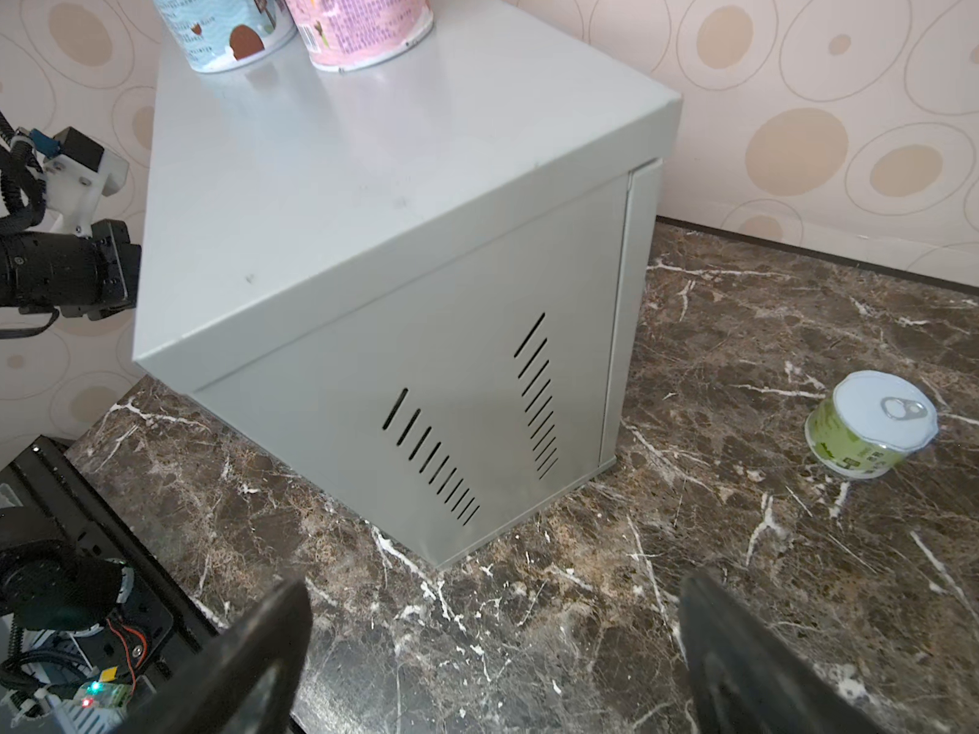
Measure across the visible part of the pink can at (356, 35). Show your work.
Actual size ≈ 6.5 cm
Edges: (300, 35), (424, 35)
Size in pixels = 424 - 300 = 124 px
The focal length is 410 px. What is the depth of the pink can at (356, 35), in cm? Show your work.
Depth = focal length × actual size / size in pixels = 410 × 6.5 / 124 = 21.5 cm
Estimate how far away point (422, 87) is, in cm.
19.5
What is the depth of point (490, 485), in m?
0.33
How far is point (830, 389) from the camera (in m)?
0.45
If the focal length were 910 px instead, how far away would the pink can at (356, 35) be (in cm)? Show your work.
Depth = focal length × actual size / size in pixels = 910 × 6.5 / 124 = 47.7 cm
